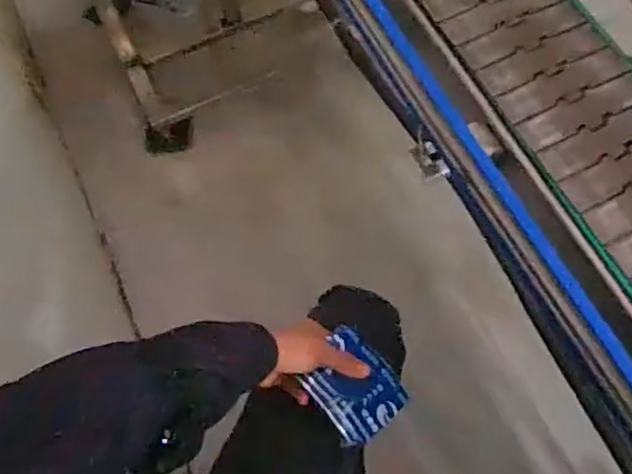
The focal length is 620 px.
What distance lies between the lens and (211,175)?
184.8 cm

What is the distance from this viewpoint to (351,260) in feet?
5.96

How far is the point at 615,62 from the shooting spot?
27.05 inches

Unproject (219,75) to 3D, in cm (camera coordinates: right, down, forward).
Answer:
(-26.2, -43.8, 167.0)

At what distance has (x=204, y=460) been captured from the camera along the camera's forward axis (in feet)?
2.10

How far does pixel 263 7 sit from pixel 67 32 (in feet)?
1.70

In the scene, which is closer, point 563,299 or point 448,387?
point 563,299

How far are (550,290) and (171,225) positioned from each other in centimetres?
149.2

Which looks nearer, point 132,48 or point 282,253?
point 132,48

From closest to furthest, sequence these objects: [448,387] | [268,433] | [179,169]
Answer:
[268,433]
[448,387]
[179,169]

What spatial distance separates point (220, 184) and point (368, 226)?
1.524ft

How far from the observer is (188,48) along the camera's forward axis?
5.189 feet

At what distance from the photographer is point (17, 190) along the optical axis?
0.84 metres

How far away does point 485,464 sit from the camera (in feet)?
5.00

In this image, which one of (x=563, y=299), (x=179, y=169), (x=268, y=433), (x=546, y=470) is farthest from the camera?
(x=179, y=169)

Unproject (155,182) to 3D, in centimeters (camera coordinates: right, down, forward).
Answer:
(-47.7, -16.3, 183.0)

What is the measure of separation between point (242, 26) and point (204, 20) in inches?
4.14

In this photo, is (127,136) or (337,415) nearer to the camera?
(337,415)

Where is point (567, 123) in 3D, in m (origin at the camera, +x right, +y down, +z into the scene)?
(0.268, -0.120, 0.657)

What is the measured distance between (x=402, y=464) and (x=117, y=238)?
1043mm

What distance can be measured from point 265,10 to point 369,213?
2.025ft

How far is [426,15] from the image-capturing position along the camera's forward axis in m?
0.73

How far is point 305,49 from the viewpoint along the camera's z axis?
5.495 feet
